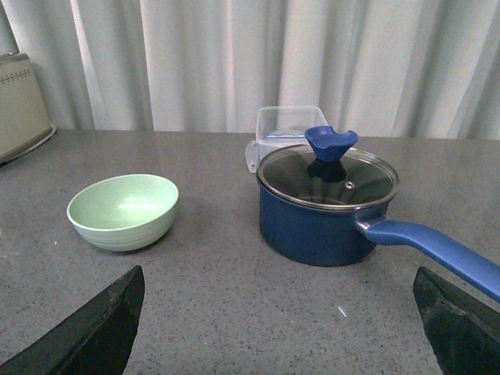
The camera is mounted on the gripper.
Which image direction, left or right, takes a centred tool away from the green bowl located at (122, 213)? right
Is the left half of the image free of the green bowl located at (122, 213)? no
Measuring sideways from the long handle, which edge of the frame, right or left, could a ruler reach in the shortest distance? right
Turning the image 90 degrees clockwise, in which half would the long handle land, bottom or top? bottom
